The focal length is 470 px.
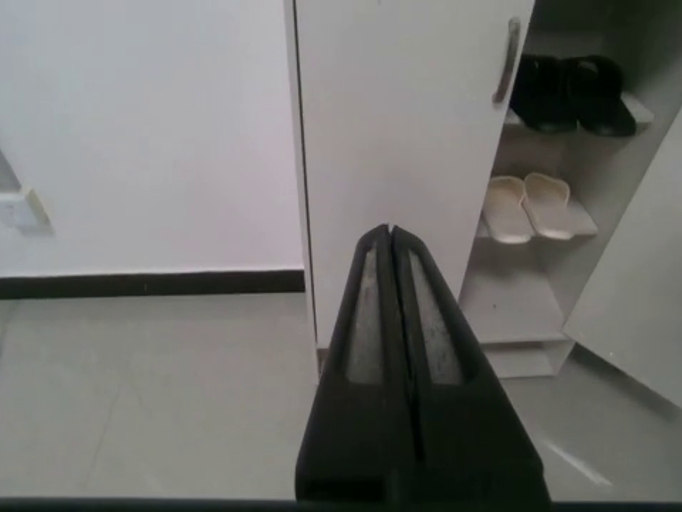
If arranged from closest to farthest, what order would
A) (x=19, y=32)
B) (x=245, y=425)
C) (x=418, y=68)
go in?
(x=418, y=68)
(x=19, y=32)
(x=245, y=425)

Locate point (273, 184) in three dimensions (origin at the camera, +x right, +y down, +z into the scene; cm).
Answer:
(-13.4, -14.3, 93.3)

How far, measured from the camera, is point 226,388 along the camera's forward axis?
3.159 feet

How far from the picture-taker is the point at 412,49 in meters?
0.489

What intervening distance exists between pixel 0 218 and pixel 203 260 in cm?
39.9

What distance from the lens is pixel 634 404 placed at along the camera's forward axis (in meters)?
0.945

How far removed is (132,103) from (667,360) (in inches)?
39.35

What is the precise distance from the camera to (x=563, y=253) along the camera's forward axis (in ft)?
2.964

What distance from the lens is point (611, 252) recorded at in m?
0.725

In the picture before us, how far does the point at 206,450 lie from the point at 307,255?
468mm

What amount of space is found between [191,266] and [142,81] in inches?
16.90

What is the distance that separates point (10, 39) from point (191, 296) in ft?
1.974

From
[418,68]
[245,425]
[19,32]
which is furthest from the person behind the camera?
[245,425]

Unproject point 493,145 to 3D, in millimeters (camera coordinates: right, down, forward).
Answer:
(190, -137, 578)

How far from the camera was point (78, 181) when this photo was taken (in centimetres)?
91.4

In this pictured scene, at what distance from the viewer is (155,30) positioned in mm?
735

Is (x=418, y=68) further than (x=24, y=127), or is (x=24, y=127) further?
(x=24, y=127)

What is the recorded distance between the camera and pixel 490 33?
19.11 inches

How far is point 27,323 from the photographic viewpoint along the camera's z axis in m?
1.074

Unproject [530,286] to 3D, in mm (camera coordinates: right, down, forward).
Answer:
(401, 64, 974)

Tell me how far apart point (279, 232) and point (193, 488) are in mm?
520

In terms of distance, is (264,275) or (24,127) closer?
(24,127)

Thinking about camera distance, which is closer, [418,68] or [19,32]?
[418,68]
